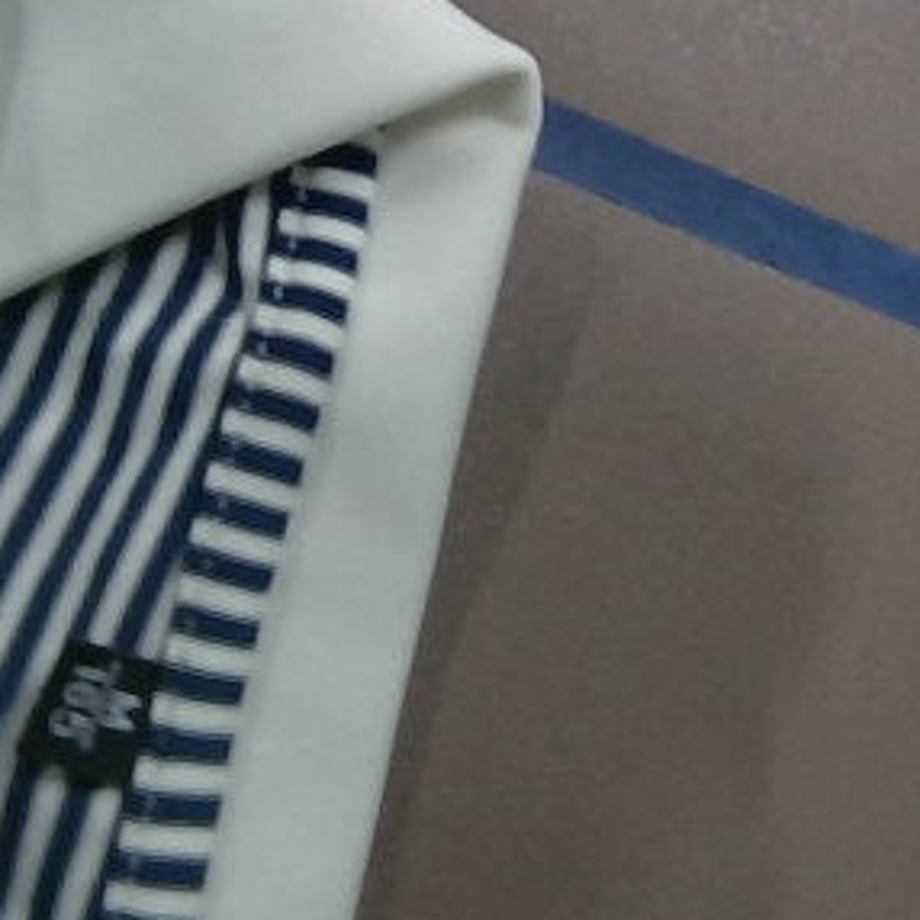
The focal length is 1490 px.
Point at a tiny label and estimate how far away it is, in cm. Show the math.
Position in the image: (88, 728)
Edges: (67, 774), (122, 653)
Size in the image = √((122 - 67)² + (774 - 653)²) = 133 px
True size ≈ 1.4 cm
Distance from the camera = focal length · true size / size in the image = 1490 · 1.4 / 133 = 15.7 cm
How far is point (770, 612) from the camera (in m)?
0.20
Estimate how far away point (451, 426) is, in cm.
17.8
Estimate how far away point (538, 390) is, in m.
0.19
